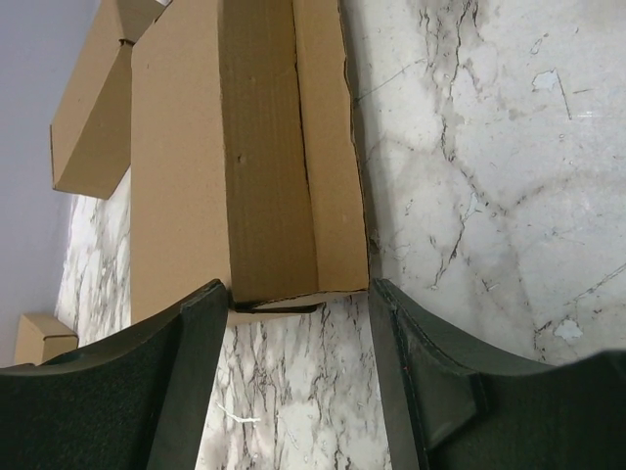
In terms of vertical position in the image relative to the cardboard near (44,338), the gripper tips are further up.
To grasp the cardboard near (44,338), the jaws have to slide left.
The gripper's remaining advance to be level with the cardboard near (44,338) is 10 centimetres.
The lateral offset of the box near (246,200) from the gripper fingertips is 2 centimetres left.
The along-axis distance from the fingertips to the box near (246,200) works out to 4 centimetres.
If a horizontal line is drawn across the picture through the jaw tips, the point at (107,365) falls below it.
